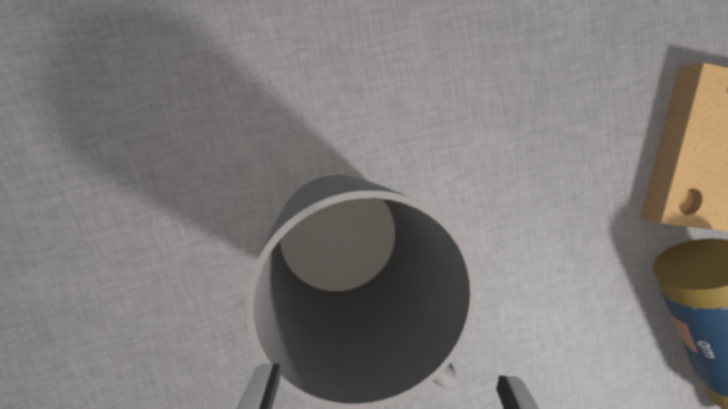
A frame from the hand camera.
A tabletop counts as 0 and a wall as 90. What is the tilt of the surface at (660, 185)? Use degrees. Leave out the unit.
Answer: 90
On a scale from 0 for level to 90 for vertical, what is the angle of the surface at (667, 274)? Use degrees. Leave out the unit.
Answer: 90
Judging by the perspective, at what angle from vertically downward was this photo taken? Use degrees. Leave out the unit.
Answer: 14
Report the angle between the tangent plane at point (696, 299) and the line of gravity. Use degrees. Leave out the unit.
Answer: 30
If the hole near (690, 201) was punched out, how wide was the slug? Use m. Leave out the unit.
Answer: 0.02
